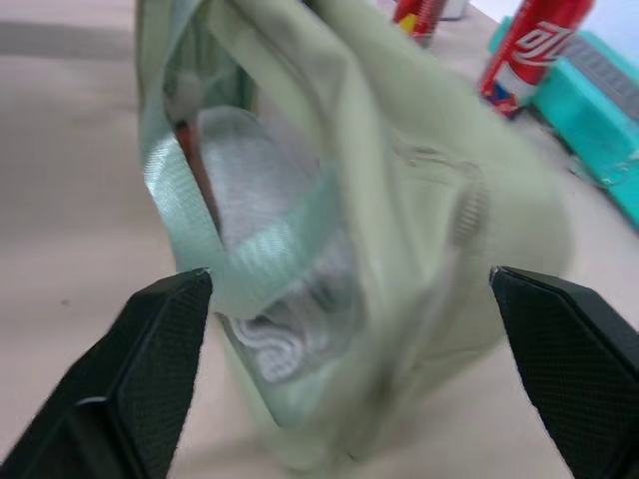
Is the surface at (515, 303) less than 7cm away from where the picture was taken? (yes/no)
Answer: No.
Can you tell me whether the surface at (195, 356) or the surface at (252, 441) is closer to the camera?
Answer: surface at (195, 356)
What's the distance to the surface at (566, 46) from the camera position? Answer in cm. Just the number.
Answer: 35.7
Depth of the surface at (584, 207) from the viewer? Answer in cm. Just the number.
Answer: 37.0
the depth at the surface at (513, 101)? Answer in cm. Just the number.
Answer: 39.1
